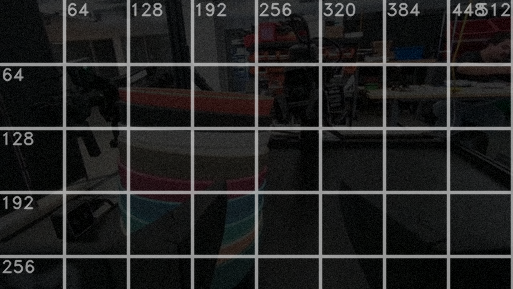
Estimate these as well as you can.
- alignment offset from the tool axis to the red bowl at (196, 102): left 6 centimeters, up 2 centimeters
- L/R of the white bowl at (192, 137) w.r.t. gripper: left
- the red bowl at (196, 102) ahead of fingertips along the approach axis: 9 centimeters
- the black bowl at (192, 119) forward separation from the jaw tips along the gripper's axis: 10 centimeters
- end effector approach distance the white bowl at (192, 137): 10 centimeters
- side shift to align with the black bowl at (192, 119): left 6 centimeters
